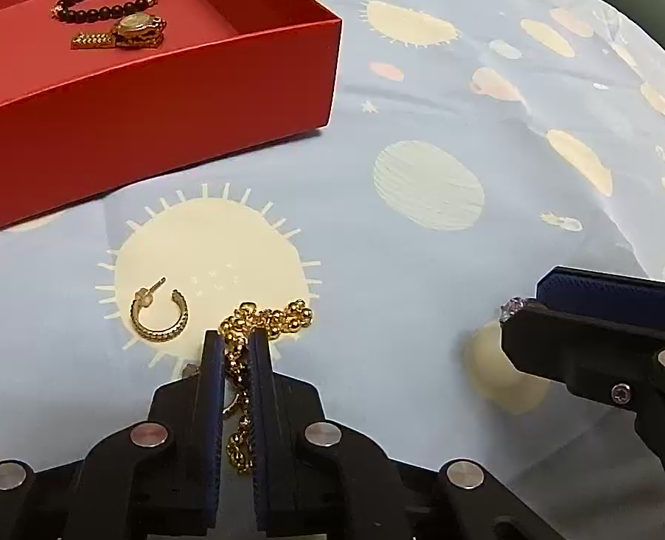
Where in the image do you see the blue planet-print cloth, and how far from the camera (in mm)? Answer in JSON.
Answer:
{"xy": [458, 106], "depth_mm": 218}

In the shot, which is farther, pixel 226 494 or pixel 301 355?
pixel 301 355

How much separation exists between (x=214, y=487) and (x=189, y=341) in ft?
0.20

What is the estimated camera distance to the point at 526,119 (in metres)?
0.22

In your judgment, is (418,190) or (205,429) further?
(418,190)

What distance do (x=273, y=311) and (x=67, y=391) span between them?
6.6 centimetres

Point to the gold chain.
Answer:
(265, 320)

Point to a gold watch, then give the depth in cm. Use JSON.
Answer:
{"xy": [131, 30], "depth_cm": 19.3}

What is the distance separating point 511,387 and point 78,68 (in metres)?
0.24

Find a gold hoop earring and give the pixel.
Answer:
[157,317]

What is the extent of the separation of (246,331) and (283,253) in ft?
0.10

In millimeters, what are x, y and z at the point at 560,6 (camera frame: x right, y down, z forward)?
(254, -260, 376)

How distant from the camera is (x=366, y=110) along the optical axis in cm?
20.2

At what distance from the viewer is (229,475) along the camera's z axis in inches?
4.21

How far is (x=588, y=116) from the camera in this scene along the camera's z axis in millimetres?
246

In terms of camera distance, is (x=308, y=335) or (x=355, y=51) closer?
(x=308, y=335)

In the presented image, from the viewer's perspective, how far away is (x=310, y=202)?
164 millimetres

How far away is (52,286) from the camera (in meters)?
0.12

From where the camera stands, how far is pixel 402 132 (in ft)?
0.65

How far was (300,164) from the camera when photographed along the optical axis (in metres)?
0.17

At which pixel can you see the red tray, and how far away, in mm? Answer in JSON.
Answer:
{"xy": [61, 150], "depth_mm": 123}

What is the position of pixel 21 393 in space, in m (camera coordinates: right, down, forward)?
(-0.086, 0.038, 0.105)

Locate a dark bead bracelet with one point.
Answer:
(105, 2)
